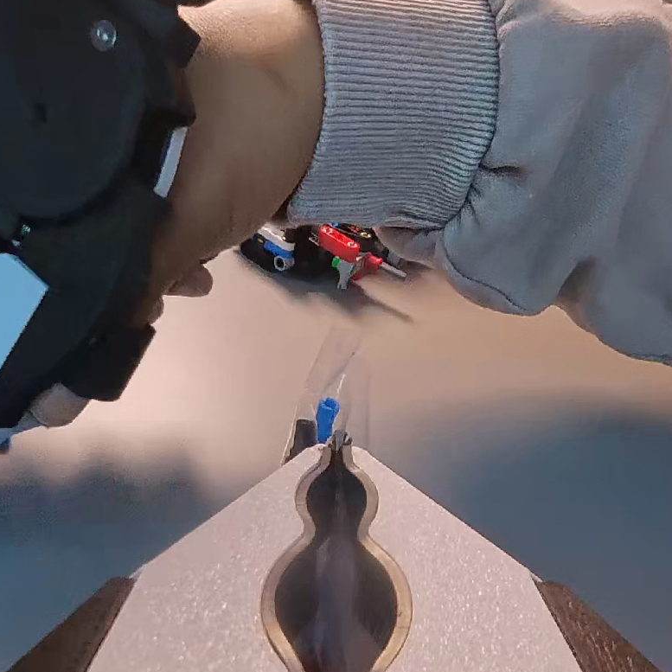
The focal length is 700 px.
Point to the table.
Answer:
(589, 587)

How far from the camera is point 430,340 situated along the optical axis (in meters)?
0.376

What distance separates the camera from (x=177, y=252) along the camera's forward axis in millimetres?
200

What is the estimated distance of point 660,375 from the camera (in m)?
0.407

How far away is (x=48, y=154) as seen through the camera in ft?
0.549

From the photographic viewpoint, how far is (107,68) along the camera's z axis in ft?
0.540

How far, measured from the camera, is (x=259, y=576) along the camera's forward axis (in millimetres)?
91

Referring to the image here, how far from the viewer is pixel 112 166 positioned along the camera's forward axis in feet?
0.537

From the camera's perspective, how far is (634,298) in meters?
0.277
